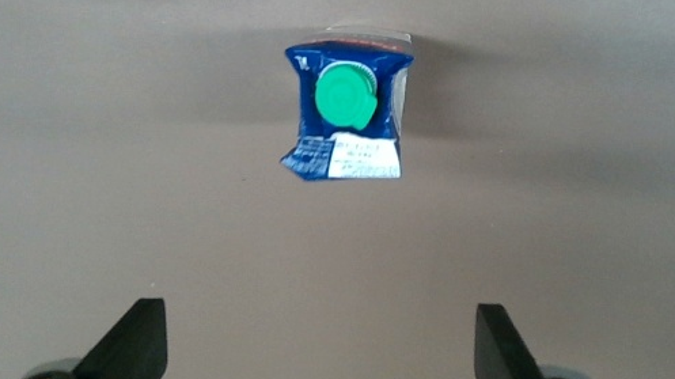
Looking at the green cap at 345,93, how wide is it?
3 cm
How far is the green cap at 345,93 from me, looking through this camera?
27 cm
